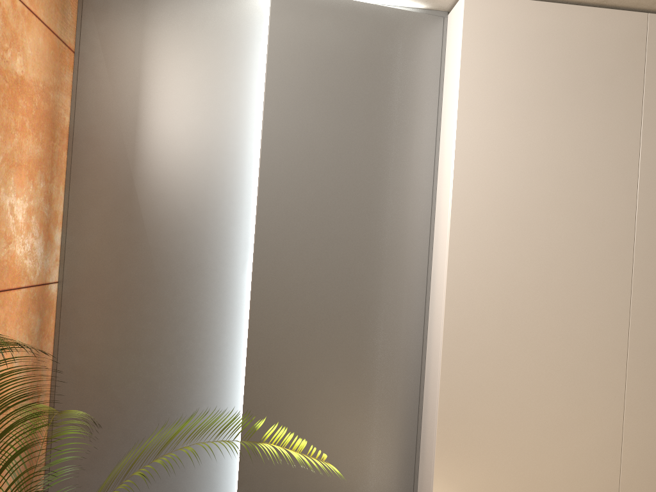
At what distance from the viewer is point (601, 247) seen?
2377mm

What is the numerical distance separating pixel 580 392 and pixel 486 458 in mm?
479

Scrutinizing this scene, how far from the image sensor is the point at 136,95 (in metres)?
2.42

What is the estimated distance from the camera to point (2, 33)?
179 cm

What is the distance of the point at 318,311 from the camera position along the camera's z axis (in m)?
2.40

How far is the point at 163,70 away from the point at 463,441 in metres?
2.00

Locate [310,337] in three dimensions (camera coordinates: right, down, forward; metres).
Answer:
(-0.07, 0.39, 2.39)

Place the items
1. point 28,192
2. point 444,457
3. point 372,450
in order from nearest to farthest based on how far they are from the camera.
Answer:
point 28,192
point 444,457
point 372,450

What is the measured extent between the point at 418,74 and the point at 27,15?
5.06ft

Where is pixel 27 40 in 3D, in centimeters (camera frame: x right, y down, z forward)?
(-104, -71, 197)

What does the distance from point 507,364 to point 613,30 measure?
1.47 metres

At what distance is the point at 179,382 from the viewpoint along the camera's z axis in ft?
7.98

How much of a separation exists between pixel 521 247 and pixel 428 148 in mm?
593

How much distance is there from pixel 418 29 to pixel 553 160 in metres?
0.82

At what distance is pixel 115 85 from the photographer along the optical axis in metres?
2.41

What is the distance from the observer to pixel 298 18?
2370 millimetres

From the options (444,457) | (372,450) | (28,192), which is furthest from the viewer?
(372,450)

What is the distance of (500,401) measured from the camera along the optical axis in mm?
2335

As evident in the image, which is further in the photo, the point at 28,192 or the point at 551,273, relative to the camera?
the point at 551,273

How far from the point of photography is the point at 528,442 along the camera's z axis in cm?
234

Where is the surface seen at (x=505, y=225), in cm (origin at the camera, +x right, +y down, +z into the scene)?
(73, -9, 234)

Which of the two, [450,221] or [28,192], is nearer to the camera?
[28,192]

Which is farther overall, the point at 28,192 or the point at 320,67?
the point at 320,67
